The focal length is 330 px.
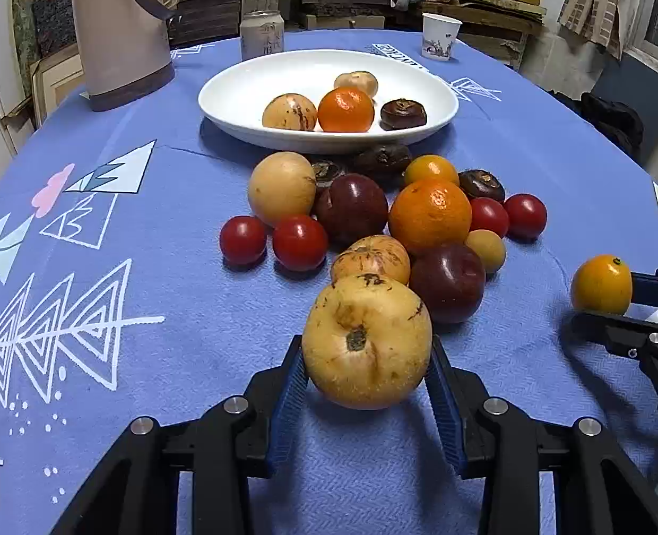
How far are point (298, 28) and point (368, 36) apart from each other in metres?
0.904

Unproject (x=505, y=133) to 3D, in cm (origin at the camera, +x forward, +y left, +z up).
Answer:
(30.2, -19.3, 15.0)

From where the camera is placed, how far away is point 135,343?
5.95 inches

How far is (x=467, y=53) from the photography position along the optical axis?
52.8cm

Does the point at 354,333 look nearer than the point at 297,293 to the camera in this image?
Yes

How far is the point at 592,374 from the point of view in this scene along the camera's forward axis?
13.1 centimetres

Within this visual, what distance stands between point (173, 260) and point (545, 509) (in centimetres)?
24.1

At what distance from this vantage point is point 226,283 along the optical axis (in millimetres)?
177

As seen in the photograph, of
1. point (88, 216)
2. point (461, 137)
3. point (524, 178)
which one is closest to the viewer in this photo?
point (88, 216)

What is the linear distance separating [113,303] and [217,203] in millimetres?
100

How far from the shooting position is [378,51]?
483mm

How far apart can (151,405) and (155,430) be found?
0.262 ft

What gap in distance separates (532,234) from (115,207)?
0.314 meters

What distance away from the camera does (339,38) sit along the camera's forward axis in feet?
1.769

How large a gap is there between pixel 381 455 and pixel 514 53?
187.9 cm

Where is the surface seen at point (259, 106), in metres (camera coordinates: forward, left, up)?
(0.308, 0.077, 0.167)

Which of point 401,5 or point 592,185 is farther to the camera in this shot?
point 401,5

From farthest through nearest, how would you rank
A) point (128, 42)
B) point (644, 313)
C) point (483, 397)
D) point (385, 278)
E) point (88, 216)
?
point (128, 42) > point (88, 216) > point (644, 313) > point (385, 278) > point (483, 397)

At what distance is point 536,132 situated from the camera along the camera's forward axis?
1.018 ft

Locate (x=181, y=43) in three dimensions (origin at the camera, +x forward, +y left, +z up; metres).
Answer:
(1.065, 0.674, 0.953)

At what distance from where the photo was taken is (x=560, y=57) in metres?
1.099

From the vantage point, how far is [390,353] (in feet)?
0.303

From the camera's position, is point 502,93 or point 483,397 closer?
point 483,397
